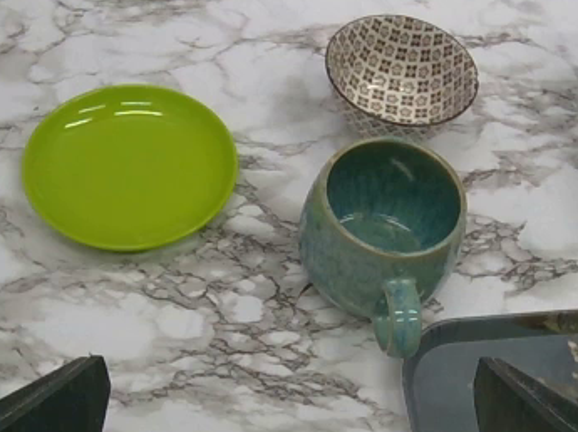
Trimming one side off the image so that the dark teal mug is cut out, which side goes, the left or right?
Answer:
Right
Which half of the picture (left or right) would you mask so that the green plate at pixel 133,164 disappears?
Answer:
Left
